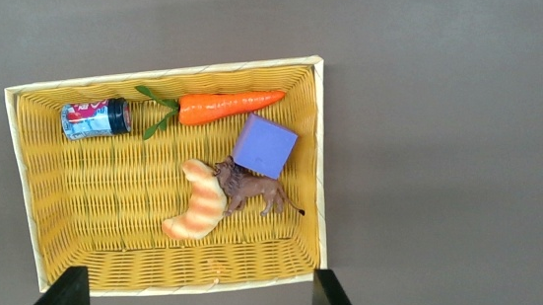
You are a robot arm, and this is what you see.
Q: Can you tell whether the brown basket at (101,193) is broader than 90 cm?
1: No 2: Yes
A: 1: No
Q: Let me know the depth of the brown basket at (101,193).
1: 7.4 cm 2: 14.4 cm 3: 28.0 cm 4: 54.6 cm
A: 4: 54.6 cm
